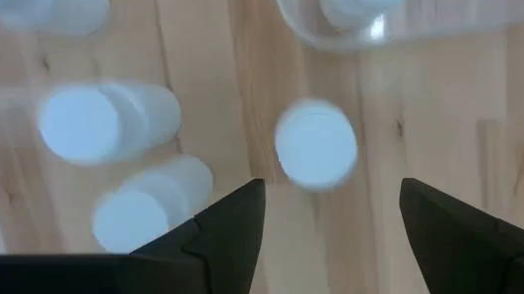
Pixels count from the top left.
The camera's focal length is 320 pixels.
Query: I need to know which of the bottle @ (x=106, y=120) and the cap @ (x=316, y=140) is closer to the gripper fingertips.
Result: the cap
